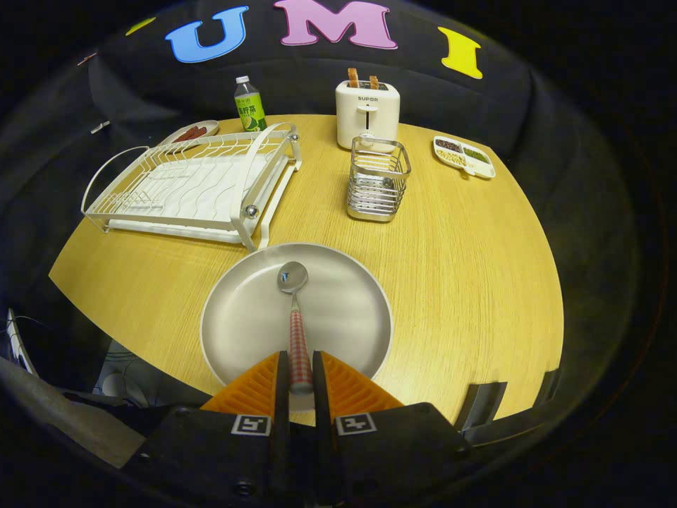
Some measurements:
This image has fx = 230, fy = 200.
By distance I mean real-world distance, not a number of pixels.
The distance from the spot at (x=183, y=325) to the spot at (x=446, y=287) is 33.6 cm.
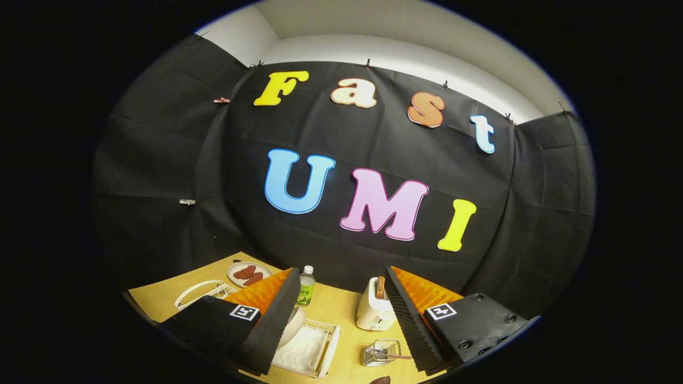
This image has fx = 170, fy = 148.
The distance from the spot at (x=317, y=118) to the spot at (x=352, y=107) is 19.3 cm.
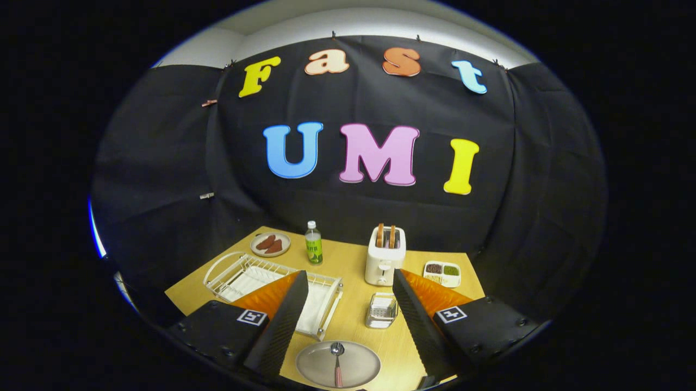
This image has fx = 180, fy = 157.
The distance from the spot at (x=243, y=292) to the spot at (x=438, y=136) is 110.2 cm.
